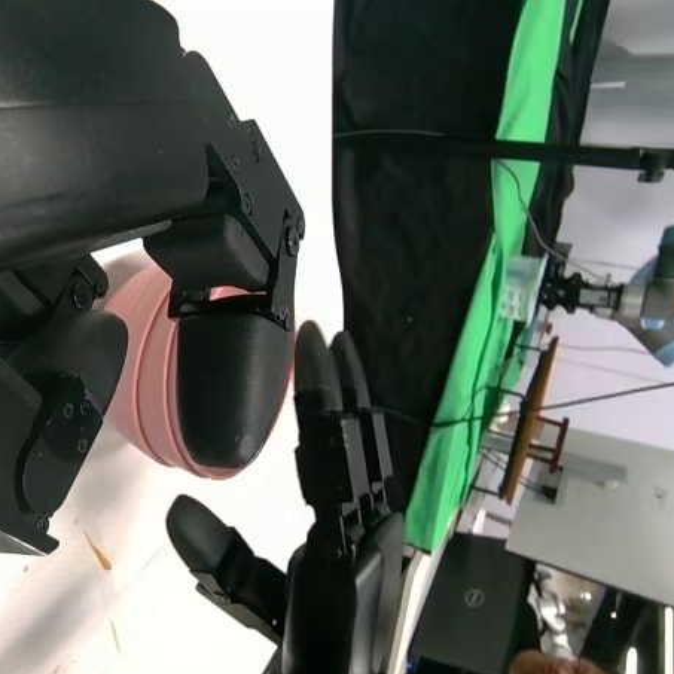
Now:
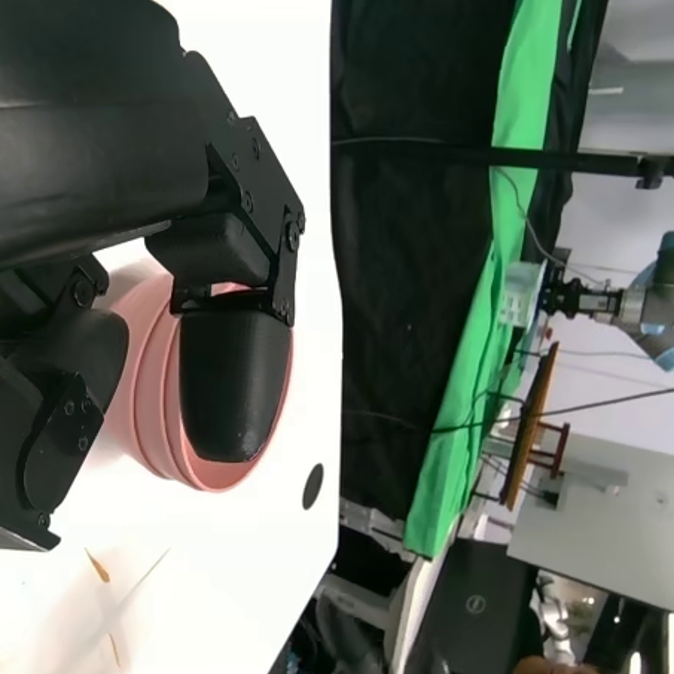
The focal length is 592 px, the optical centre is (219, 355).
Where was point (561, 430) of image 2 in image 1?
[560, 425]
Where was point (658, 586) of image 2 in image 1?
[656, 581]
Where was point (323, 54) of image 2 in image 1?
[326, 44]
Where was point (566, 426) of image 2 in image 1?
[565, 420]
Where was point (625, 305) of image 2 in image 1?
[626, 300]
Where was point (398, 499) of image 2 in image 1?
[397, 492]
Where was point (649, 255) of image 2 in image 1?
[650, 249]
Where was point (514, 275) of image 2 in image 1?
[514, 269]
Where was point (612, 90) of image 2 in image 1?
[614, 84]
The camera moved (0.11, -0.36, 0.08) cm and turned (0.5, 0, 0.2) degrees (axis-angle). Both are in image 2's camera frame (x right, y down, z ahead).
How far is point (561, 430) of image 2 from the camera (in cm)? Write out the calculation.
Same point in image 1: (560, 425)
Lens distortion: small
Corrected for the turn = (560, 425) rotated by (-0.5, 0, -0.2) degrees = (561, 429)
Parallax in y = 429 - 430 = -1 px, too small to triangulate
Depth by eye: about 122.7 cm
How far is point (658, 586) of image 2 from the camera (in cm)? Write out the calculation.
Same point in image 1: (656, 581)
Lens distortion: small
Corrected for the turn = (656, 581) rotated by (-0.5, 0, -0.2) degrees = (658, 585)
Parallax in y = 585 - 586 = -1 px, too small to triangulate
Depth by eye: about 127.8 cm
